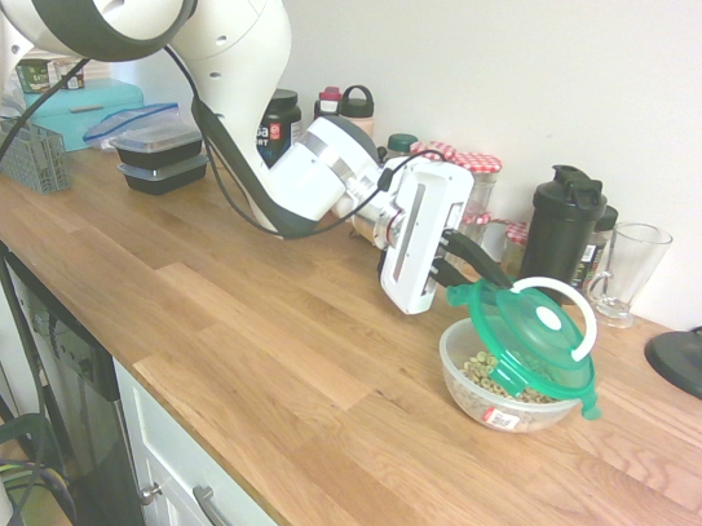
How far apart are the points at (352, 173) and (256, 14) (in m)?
0.255
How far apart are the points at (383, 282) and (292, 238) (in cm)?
14.3
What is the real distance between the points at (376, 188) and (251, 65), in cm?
24.9
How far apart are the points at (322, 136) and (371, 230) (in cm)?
13.8
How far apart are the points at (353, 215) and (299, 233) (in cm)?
8.8
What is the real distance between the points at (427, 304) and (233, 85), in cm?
37.4
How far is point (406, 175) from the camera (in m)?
0.618
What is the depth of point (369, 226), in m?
0.667
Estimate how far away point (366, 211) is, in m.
0.668
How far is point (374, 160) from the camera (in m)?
0.675
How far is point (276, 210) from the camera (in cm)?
63.0
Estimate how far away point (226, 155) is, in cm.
55.1
